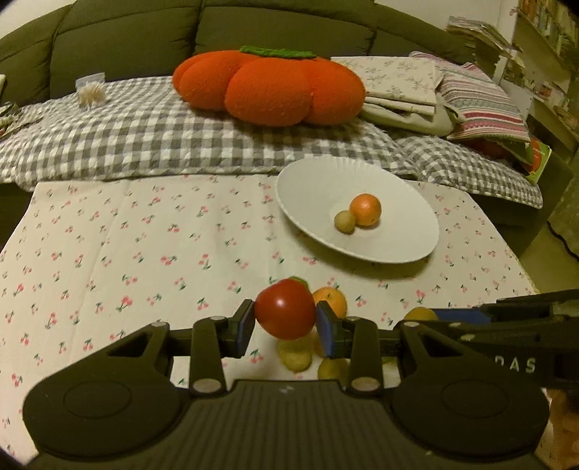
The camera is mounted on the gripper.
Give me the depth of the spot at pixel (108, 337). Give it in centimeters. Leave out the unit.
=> 18.8
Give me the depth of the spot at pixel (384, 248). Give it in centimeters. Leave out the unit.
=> 29.6
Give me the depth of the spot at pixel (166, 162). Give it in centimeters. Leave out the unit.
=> 34.9
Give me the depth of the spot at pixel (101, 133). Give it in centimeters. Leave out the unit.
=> 32.7
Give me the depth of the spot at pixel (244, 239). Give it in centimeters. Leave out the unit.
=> 29.5
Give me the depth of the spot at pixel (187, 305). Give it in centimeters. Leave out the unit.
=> 22.7
